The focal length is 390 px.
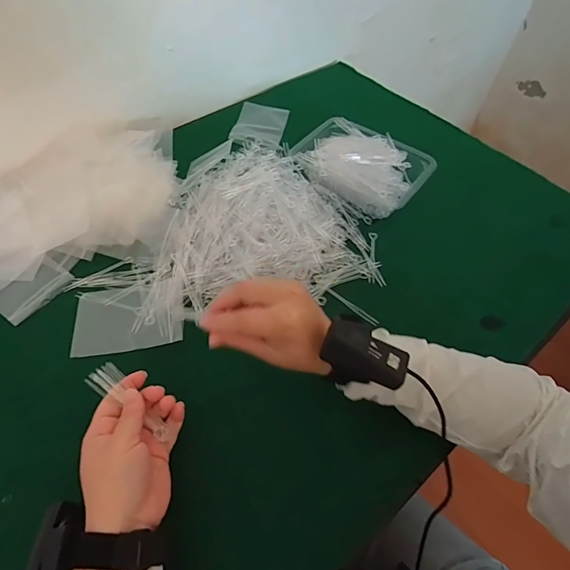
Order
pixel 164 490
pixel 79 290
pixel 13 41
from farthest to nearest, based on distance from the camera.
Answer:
pixel 13 41
pixel 79 290
pixel 164 490

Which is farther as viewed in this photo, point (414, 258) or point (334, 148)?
point (414, 258)

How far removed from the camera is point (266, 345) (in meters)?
0.324

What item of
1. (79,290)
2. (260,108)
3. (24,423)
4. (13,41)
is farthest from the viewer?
(260,108)

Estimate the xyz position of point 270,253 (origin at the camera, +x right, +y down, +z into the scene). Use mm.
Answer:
(-17, -37, 470)

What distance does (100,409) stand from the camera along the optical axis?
34.5cm

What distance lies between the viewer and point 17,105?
55.3cm

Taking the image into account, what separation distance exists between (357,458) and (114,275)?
0.346m

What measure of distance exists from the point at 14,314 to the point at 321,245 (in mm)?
365

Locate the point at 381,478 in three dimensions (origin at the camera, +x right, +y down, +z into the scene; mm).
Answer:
(90, 180, 368)

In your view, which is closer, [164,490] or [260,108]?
[164,490]

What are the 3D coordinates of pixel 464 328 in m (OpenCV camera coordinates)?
(0.275, 0.066, 0.606)

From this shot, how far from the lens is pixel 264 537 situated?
1.235ft

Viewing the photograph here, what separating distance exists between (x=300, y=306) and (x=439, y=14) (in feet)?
3.621

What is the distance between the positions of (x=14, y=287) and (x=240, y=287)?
314 mm

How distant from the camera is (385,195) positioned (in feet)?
1.716

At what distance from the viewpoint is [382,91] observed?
2.472 feet

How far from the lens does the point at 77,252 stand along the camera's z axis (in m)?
0.491

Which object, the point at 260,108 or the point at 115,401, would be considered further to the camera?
the point at 260,108

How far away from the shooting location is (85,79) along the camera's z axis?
22.71 inches

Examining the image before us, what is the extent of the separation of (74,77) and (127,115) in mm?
82

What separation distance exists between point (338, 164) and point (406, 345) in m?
0.273

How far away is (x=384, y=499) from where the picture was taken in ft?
1.191
